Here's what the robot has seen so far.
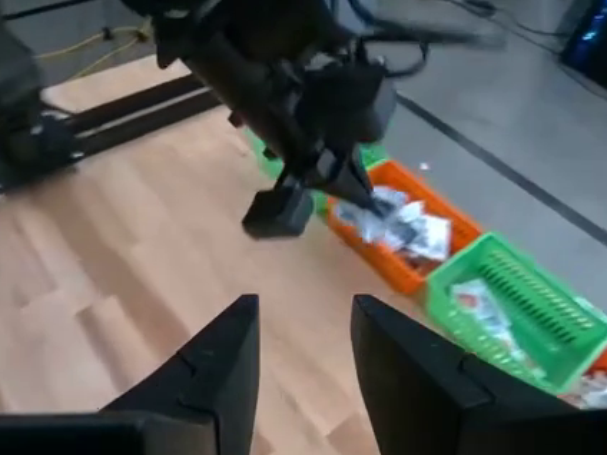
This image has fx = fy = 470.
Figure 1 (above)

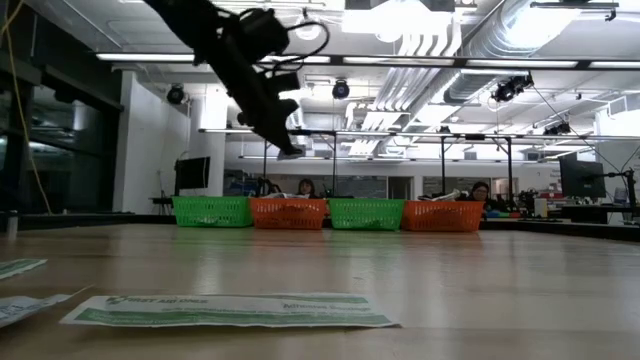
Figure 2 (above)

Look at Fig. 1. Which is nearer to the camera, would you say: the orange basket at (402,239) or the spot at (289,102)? the spot at (289,102)
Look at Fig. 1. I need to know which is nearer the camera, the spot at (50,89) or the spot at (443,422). the spot at (443,422)
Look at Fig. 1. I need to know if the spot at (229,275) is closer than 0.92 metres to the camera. yes
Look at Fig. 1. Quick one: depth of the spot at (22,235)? 0.521 metres
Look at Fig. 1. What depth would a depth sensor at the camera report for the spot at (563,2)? 3.090 metres
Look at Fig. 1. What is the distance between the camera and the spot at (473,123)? 2.238 metres
